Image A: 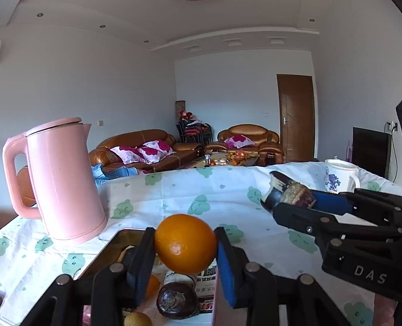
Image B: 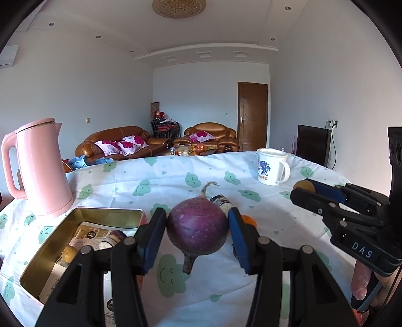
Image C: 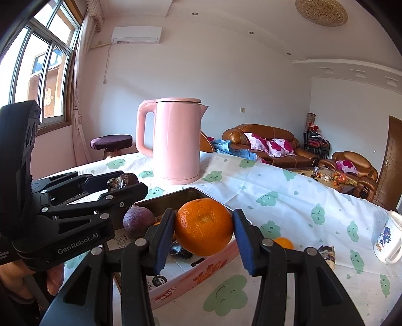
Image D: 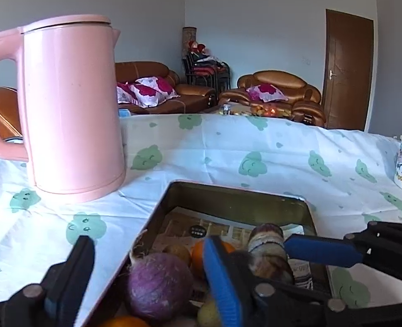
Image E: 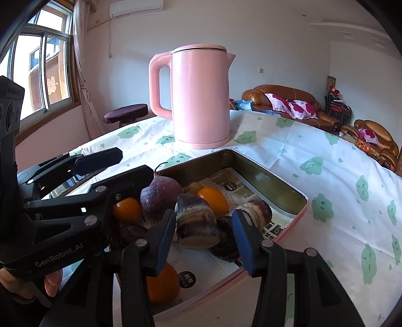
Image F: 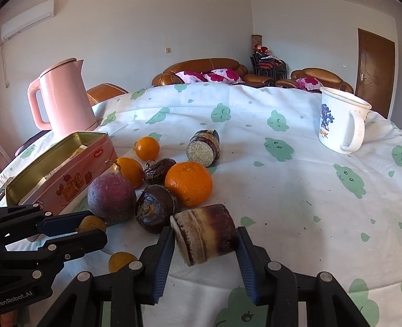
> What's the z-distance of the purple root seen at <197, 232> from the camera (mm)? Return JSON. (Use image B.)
{"answer_mm": 97}
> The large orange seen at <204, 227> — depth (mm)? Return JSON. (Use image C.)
{"answer_mm": 100}
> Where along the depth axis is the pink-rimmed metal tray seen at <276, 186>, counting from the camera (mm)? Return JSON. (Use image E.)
{"answer_mm": 181}
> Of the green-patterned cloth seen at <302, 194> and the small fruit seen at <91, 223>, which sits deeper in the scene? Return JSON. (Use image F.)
{"answer": "green-patterned cloth"}
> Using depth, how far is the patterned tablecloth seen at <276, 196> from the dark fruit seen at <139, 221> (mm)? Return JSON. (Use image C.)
{"answer_mm": 327}
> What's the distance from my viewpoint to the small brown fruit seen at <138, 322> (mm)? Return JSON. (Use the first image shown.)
{"answer_mm": 115}
